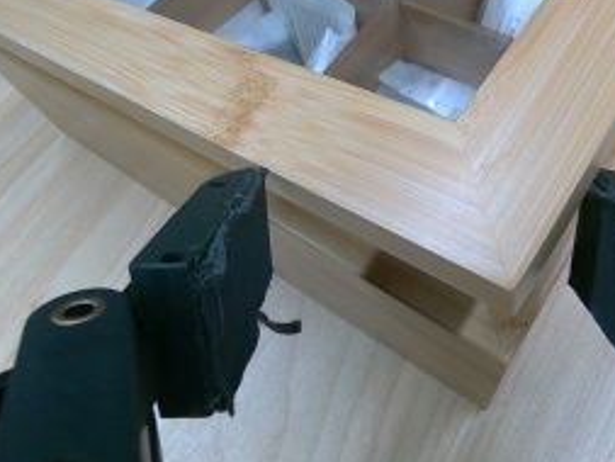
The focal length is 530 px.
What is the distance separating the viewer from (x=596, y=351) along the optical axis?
0.556 ft

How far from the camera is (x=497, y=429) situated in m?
0.168

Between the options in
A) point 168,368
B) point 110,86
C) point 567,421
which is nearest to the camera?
point 168,368

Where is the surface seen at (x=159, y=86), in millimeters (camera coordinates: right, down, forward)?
(-33, -33, 127)

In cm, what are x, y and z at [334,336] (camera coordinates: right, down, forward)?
(1.0, 3.9, 19.5)

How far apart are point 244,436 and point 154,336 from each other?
0.123 metres

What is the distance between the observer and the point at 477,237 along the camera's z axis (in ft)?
0.276

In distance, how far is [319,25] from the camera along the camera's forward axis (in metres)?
0.183

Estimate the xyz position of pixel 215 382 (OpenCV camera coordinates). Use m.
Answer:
(-0.013, 0.022, 0.081)

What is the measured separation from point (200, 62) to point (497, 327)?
0.090 metres

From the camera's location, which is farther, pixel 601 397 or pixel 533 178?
pixel 601 397

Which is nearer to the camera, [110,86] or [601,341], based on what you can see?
[110,86]

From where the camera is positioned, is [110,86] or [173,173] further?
[173,173]

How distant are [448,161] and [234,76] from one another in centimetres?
5.4

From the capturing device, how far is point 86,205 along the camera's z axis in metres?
0.249

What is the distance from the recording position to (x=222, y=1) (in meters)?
0.197

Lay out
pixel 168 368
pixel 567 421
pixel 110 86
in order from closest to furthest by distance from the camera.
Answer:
pixel 168 368
pixel 110 86
pixel 567 421

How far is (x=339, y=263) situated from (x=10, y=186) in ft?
0.670

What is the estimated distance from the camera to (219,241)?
8.3 cm

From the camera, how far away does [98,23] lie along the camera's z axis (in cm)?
15.5

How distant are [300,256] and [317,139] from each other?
52 mm

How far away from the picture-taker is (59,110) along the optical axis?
0.228 metres

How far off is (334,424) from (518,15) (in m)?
0.161
